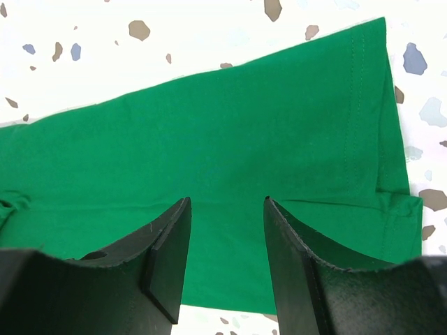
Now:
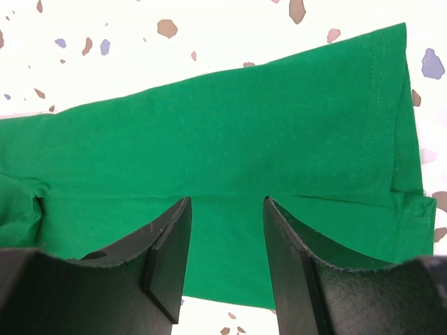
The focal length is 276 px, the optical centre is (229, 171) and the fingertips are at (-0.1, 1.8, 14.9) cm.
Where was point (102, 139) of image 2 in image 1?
[79, 149]
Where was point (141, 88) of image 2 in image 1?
[116, 95]
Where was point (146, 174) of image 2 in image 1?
[127, 183]
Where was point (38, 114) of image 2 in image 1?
[11, 125]
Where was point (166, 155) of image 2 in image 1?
[146, 163]
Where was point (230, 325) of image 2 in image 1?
[223, 329]
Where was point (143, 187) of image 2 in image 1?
[125, 196]
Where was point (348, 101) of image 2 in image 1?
[330, 101]
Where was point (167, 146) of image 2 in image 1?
[147, 153]
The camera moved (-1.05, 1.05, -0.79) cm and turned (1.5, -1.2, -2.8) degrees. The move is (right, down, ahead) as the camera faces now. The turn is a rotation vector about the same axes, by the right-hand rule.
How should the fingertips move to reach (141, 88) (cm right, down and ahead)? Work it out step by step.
Same point in image 1: (116, 95)
Lens distortion: small
With the camera's turn undone = (116, 95) rotated by (-1.5, 1.2, 2.8) degrees = (127, 98)
Parallax in x = 127 − 141 = -14 px
Pixels from centre = 127 − 229 = -102 px
Depth = (focal length × move right − pixels from centre × move ahead) ÷ parallax = (276 × (-1.05) − (-102) × (-0.79)) ÷ (-14) = (-289.8 − 80.58) ÷ (-14) = -370.38 ÷ (-14) = 26.5 cm
Right of the camera = (x − centre x) × depth ÷ focal length = (141 − 229) × 26.5 ÷ 276 = -8.4 cm
Down from the camera = (y − centre y) × depth ÷ focal length = (88 − 171) × 26.5 ÷ 276 = -8.0 cm
From the fingertips = (right, down, depth) − fingertips = (-8.4, -8.0, 26.5) − (-0.1, 1.8, 14.9) = (-8.3, -9.8, 11.6) cm
Between the fingers? no
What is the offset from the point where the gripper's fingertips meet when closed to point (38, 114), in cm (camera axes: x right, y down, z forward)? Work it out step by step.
Same point in image 1: (11, 125)
Lens distortion: small
With the camera's turn undone = (11, 125) rotated by (-1.5, 1.2, 2.8) degrees = (23, 123)
Parallax in x = 23 − 38 = -15 px
Pixels from centre = 23 − 229 = -206 px
Depth = (focal length × move right − pixels from centre × move ahead) ÷ parallax = (276 × (-1.05) − (-206) × (-0.79)) ÷ (-15) = (-289.8 − 162.74) ÷ (-15) = -452.54 ÷ (-15) = 30.2 cm
Right of the camera ≈ -21.3 cm
Down from the camera ≈ -6.3 cm
From the fingertips = (right, down, depth) − fingertips = (-21.3, -6.3, 30.2) − (-0.1, 1.8, 14.9) = (-21.2, -8.1, 15.3) cm
Between the fingers? no
